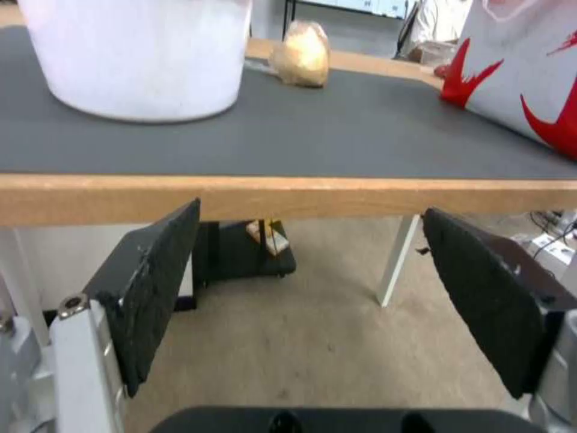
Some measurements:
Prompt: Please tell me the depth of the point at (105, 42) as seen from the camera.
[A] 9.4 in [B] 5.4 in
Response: [A]

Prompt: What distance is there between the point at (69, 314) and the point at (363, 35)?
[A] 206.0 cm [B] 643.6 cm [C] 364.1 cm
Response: [C]

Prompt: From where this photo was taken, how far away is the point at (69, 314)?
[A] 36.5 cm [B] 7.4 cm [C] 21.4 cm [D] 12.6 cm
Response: [B]

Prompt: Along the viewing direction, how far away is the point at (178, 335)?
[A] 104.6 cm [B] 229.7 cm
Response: [A]

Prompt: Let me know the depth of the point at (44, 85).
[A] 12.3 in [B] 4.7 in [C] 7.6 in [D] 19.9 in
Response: [A]

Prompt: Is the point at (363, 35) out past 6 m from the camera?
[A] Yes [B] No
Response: [B]

